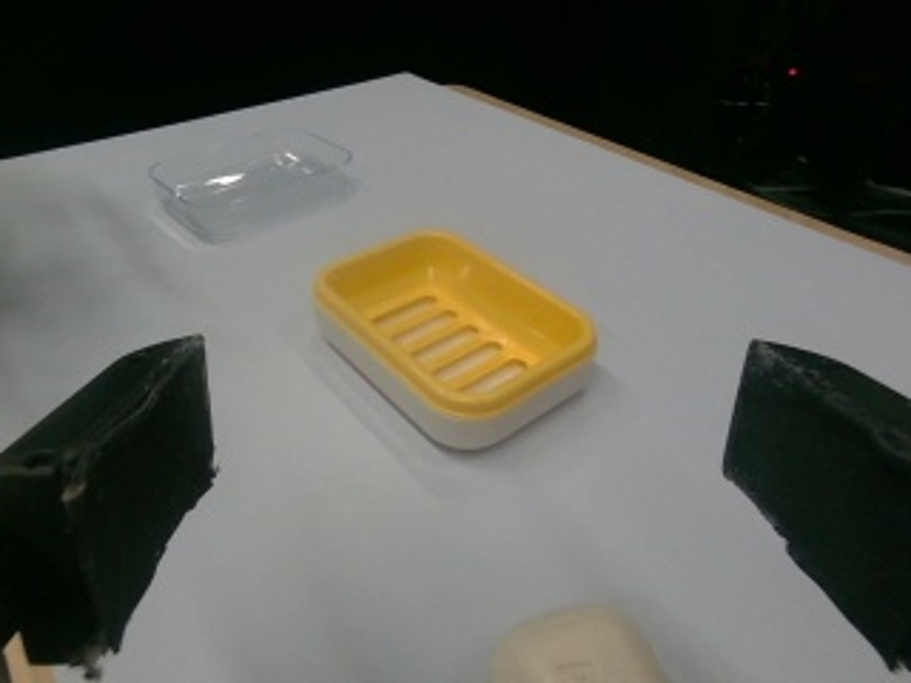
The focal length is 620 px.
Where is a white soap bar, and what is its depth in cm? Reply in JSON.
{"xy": [576, 647], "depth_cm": 17.8}
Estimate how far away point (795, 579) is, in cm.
22.7
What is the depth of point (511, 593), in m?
0.223
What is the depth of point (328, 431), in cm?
28.6
